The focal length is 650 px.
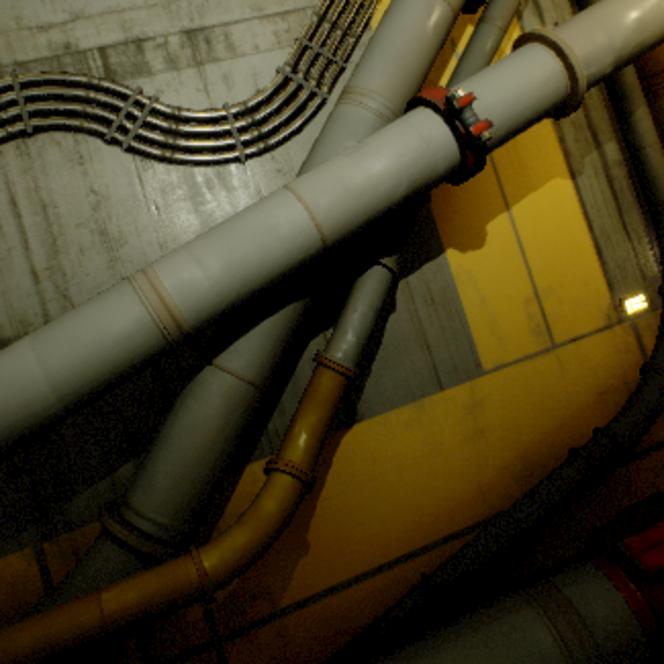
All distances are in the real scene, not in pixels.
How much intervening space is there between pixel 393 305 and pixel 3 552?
3.13m

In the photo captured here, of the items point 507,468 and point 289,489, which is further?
point 507,468

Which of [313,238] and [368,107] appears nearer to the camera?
[313,238]

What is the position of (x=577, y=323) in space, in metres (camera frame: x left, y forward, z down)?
(-2.04, 5.43, -0.10)

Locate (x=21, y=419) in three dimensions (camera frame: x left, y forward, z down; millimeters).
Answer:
(1569, 3426, 419)

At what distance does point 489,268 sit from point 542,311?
574 millimetres

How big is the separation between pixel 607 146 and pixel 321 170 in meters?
3.07

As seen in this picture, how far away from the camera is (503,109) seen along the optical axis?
3976mm

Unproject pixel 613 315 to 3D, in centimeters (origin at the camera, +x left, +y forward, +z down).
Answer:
(-238, 550, -17)

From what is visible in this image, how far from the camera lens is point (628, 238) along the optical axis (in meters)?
5.54

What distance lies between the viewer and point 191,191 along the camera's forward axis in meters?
4.76

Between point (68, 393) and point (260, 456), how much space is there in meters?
1.73

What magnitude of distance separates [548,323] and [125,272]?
11.0ft

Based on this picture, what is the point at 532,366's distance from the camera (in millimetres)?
5339

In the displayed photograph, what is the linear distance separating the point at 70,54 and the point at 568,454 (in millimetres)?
4875

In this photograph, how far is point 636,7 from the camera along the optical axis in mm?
4194

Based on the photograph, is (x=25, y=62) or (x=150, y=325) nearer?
(x=150, y=325)

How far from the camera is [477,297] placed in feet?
17.2

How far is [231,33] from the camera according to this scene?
4813 mm

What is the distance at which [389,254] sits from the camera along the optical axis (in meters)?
4.55

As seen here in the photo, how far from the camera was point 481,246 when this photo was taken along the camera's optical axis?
207 inches

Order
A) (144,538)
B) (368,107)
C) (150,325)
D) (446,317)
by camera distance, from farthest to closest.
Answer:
1. (446,317)
2. (368,107)
3. (144,538)
4. (150,325)

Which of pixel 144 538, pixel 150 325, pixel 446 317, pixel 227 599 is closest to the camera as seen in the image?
pixel 150 325
